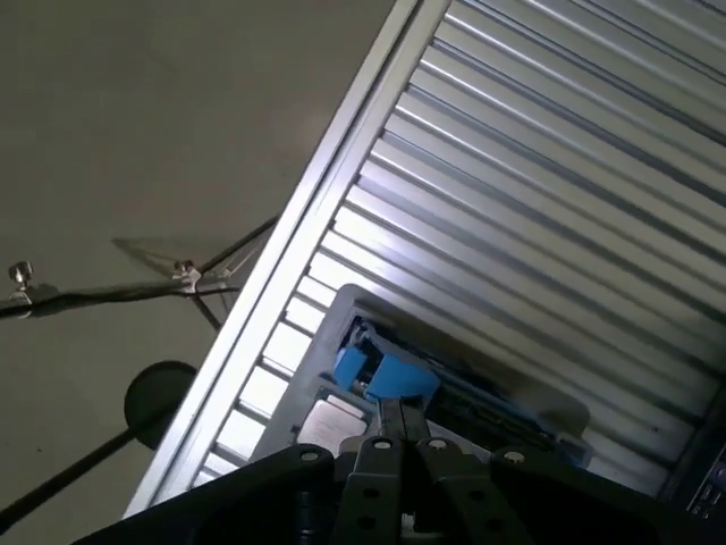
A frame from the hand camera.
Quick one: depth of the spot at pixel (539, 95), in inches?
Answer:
About 13.5 in from the camera.
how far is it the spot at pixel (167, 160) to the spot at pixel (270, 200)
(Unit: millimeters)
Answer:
290 mm or so.
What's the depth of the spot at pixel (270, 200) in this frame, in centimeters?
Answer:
114.7 cm from the camera.
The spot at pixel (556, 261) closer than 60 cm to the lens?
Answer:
Yes
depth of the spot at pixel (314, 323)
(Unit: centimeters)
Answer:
It's 34.9 cm away.
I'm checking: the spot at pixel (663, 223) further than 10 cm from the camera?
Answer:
Yes
